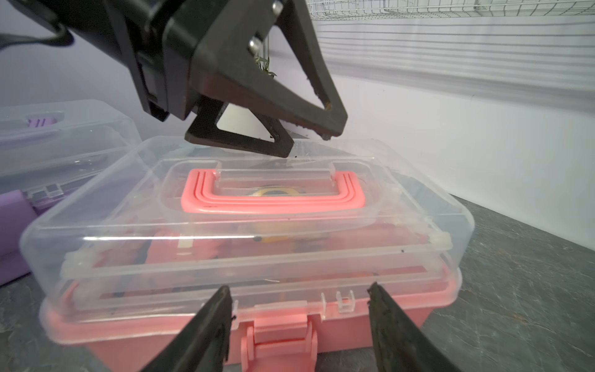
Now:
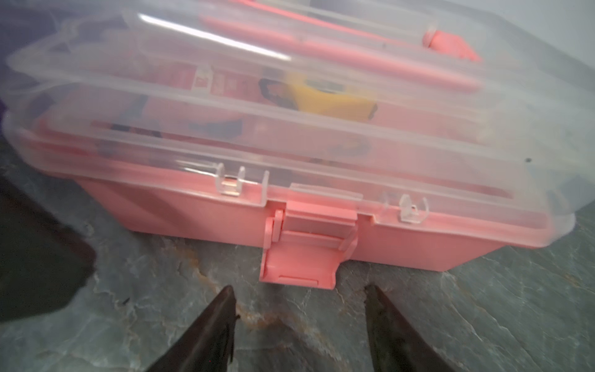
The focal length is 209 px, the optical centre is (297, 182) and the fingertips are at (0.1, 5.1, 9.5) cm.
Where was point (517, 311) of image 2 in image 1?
[477, 363]
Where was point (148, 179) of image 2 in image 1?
[149, 329]
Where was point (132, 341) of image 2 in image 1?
out of view
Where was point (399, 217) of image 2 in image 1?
[338, 310]
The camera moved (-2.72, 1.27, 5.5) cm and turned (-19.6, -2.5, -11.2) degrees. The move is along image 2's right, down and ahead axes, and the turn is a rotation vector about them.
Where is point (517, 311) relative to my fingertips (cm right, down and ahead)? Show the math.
Same point in image 1: (477, 363)
Lens distortion: small
With the camera's turn undone = (477, 363) rotated by (19.6, 2.5, 11.2) degrees = (427, 291)
Shift in x = 427 - 517 = -90 px
Pixels from centre = 427 - 297 = 130 px
Depth = (focal length * move right - pixels from centre * move ahead) / shift = (209 * (-2.72) - 130 * 5.5) / (-90) = (-568.48 - 715) / (-90) = -1283.48 / (-90) = 14.3 cm
Right of the camera ≈ 15.1 cm
Down from the camera ≈ 8.4 cm
Offset = (right, down, depth) - fingertips = (15.1, 8.4, 14.3) - (0.1, 5.1, 9.5) = (15.0, 3.3, 4.8) cm
Would closing now pinch that exact spot? no
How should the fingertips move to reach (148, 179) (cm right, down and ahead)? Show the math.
Same point in image 1: (149, 329)
Lens distortion: small, but non-square pixels can throw off triangulation
Depth ≈ 7.9 cm
Right of the camera = (x - centre x) * depth / focal length = (148 - 297) * 7.9 / 209 = -5.6 cm
Down from the camera = (y - centre y) * depth / focal length = (179 - 182) * 7.9 / 209 = -0.1 cm
Offset = (right, down, depth) - fingertips = (-5.6, -0.1, 7.9) - (0.1, 5.1, 9.5) = (-5.7, -5.2, -1.6) cm
Would closing now pinch that exact spot? no
